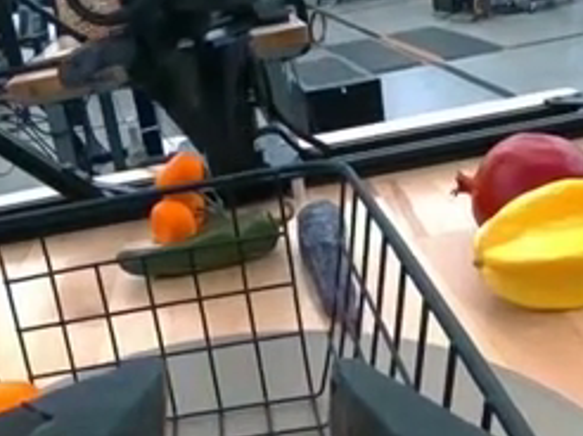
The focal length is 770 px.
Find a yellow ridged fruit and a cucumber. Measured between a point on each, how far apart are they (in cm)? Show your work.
Yellow ridged fruit: at (567, 240), depth ≈ 43.6 cm
Cucumber: at (214, 252), depth ≈ 59.3 cm
Difference across the image ≈ 19.4 cm
Depth difference = 59.3 - 43.6 = 15.7 cm
Total distance = sqrt(difference across the image^2 + depth difference^2) = sqrt(19.4^2 + 15.7^2) = 25.0 cm
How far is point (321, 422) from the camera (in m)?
0.404
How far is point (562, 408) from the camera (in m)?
0.363
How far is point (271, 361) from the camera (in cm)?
46.9
